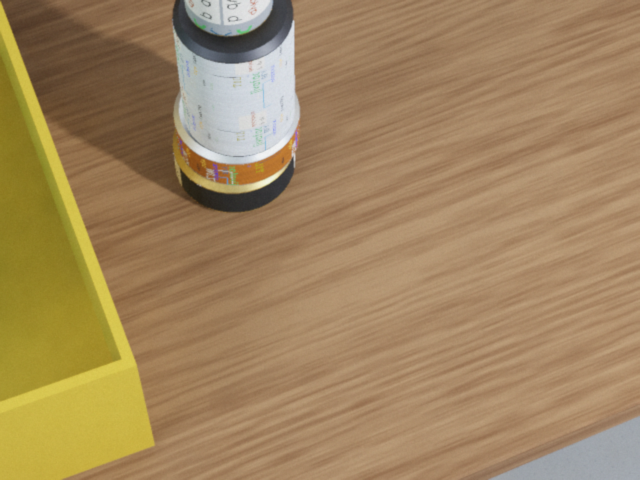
how far is the can at (237, 82) from the surface at (66, 273) in real life
[cm] Tell me briefly.
Best guess: 20.1cm.
Find the depth of the can at (237, 82). [cm] Tell me briefly.
Looks like 90.4cm.
I want to know how far the surface at (3, 185) is from the camera. [cm] Tell me briefly.
About 104.6cm from the camera.
